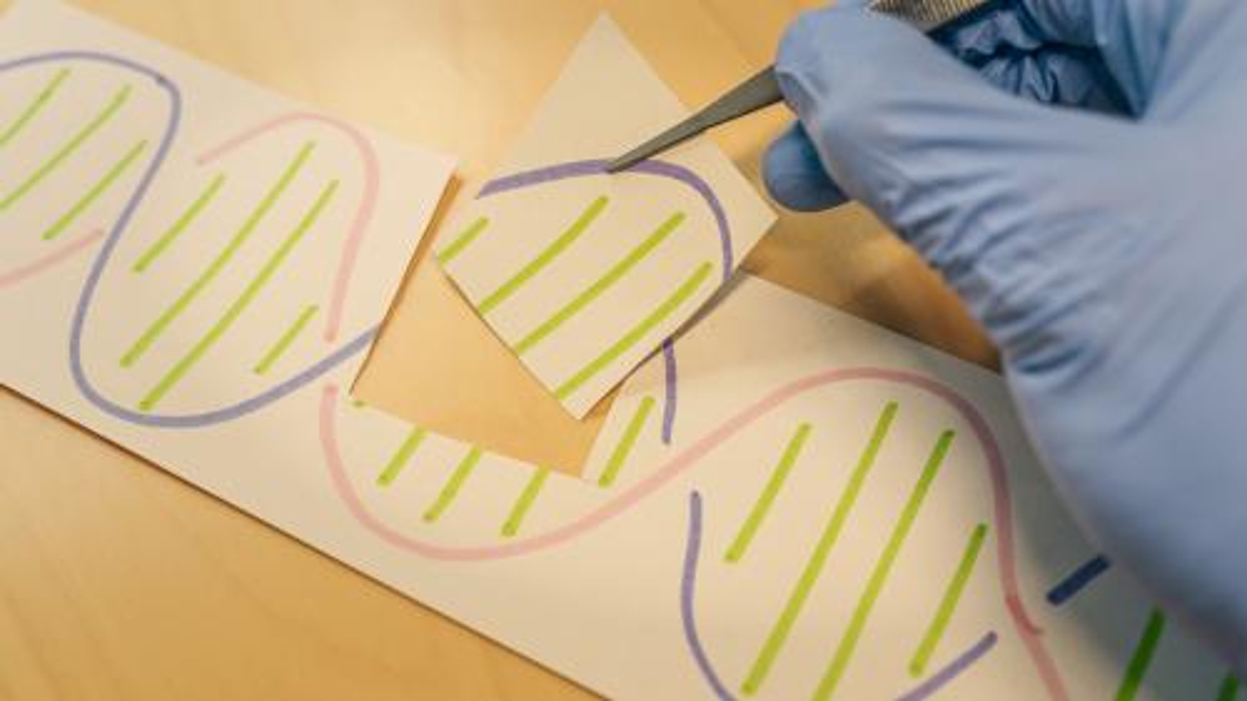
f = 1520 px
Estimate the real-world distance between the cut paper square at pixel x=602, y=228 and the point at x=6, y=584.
16.0 cm
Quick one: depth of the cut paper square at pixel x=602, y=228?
36.7 cm
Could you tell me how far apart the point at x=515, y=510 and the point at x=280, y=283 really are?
8.3 cm
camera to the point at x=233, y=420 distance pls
35.5 cm
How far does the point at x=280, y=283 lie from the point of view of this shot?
36.9 cm
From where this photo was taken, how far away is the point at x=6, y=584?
34.4 cm
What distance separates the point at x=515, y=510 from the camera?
34.4 cm
